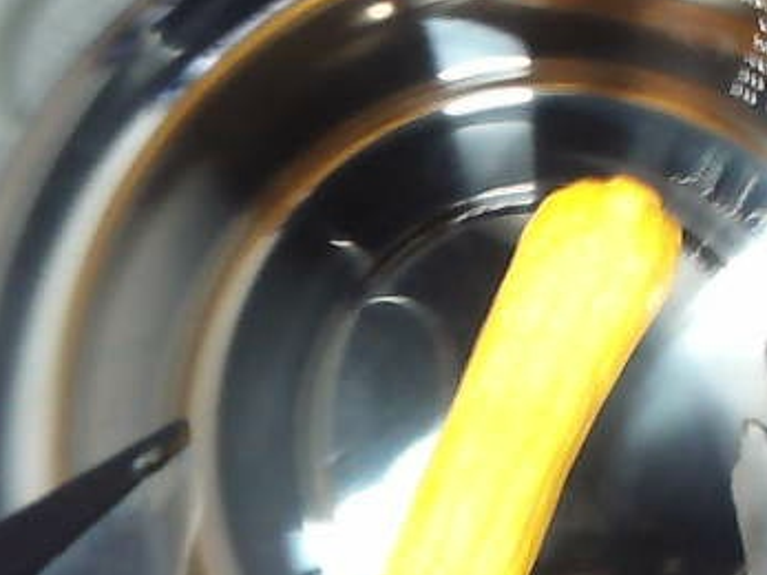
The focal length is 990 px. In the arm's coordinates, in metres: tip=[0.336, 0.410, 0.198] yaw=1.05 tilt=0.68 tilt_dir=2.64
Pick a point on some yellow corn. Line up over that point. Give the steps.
Yellow corn: at (529, 410)
Spot straight below the gripper: (468, 496)
Gap right in the image ~ 0.014 m
Gap up in the image ~ 0.018 m
Image right, in the arm's axes = (cos(yaw), sin(yaw)) = (cos(1.05), sin(1.05)) = (0.498, 0.867)
Image up, in the arm's axes = (-sin(yaw), cos(yaw)) = (-0.867, 0.498)
Move = gap right * image right + gap up * image up = 0.014 * (0.498, 0.867) + 0.018 * (-0.867, 0.498) = (-0.009, 0.021) m
New position = tip + move = (0.336, 0.410) + (-0.009, 0.021) = (0.327, 0.431) m
Distance to move = sqrt((-0.009)**2 + 0.021**2) = 0.023 m
Lined up already (within 0.02 m)? 0.023 >= 0.02, so no
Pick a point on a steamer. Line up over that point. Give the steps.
Steamer: at (29, 281)
Spot straight below the gripper: (468, 496)
Gap right in the image ~ -0.087 m
Gap up in the image ~ 0.037 m
Image right, in the arm's axes = (cos(yaw), sin(yaw)) = (cos(1.05), sin(1.05)) = (0.498, 0.867)
Image up, in the arm's axes = (-sin(yaw), cos(yaw)) = (-0.867, 0.498)
Move = gap right * image right + gap up * image up = -0.087 * (0.498, 0.867) + 0.037 * (-0.867, 0.498) = (-0.075, -0.057) m
New position = tip + move = (0.336, 0.410) + (-0.075, -0.057) = (0.261, 0.353) m
Distance to move = sqrt((-0.075)**2 + (-0.057)**2) = 0.094 m
Lined up already (within 0.02 m)? 0.094 >= 0.02, so no
